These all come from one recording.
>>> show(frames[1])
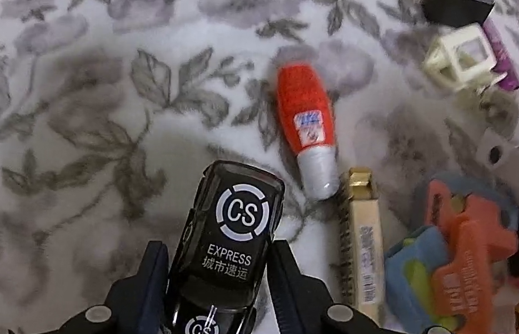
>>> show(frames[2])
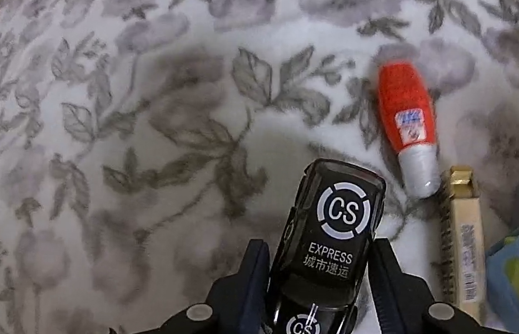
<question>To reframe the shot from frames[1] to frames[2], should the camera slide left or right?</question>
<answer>left</answer>
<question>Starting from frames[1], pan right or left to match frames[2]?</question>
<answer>left</answer>
